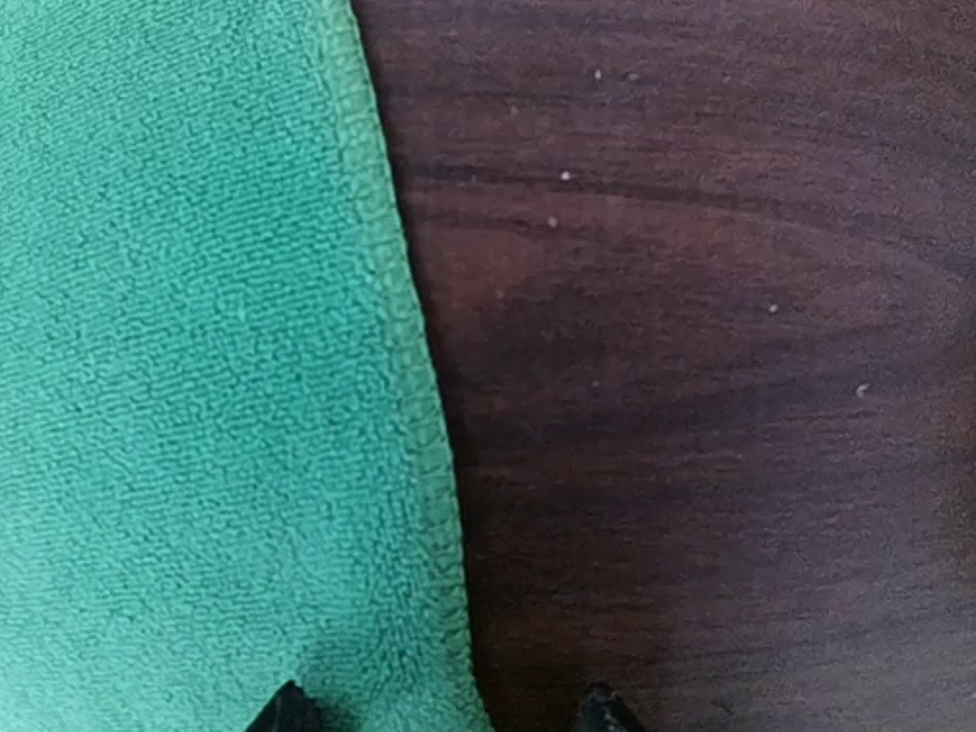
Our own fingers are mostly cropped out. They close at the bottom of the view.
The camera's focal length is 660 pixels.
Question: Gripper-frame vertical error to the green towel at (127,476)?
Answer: 1.3 inches up.

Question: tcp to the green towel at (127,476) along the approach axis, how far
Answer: About 0.7 inches.

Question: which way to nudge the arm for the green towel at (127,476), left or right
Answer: Left.

